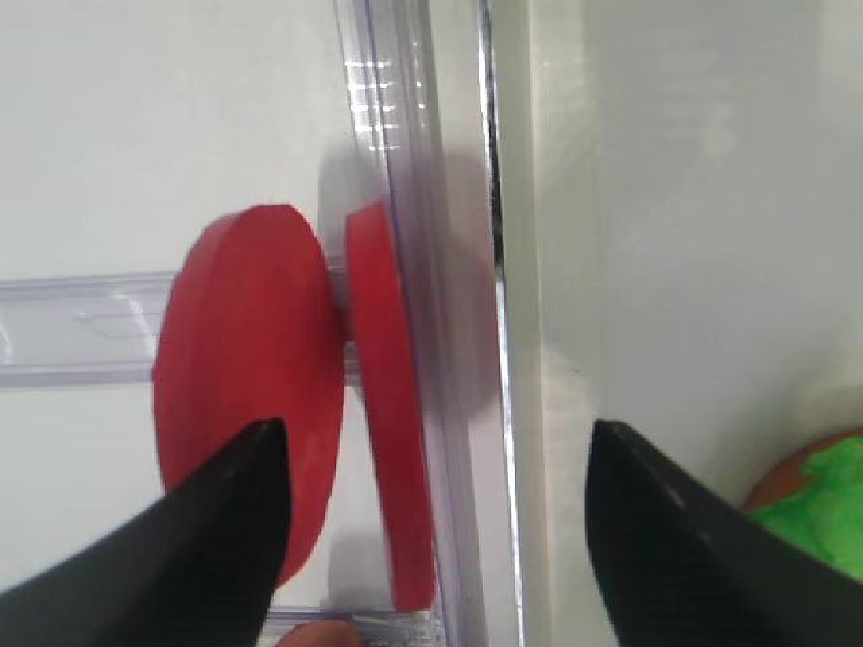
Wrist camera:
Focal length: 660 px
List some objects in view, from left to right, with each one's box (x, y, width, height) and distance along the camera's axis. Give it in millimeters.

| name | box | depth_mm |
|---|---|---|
| clear plastic drawer | [0, 0, 483, 647] | 177 |
| red plastic piece | [154, 205, 191, 379] | 126 |
| red plastic piece | [345, 202, 91, 410] | 111 |
| green and red object | [744, 430, 119, 150] | 166 |

